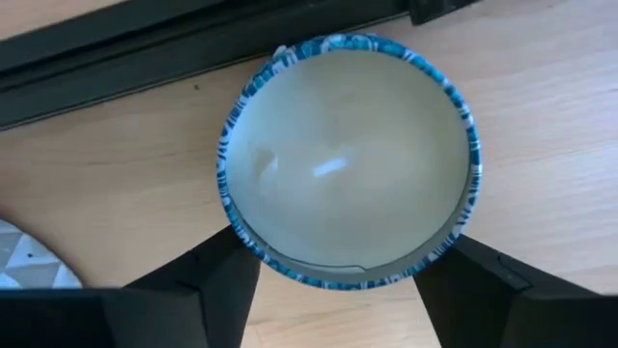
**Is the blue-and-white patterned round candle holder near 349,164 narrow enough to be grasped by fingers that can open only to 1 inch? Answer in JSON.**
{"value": false}

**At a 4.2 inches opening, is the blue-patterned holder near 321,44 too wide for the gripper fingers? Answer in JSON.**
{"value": false}

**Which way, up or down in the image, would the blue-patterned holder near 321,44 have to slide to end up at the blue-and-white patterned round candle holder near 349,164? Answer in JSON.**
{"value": "down"}

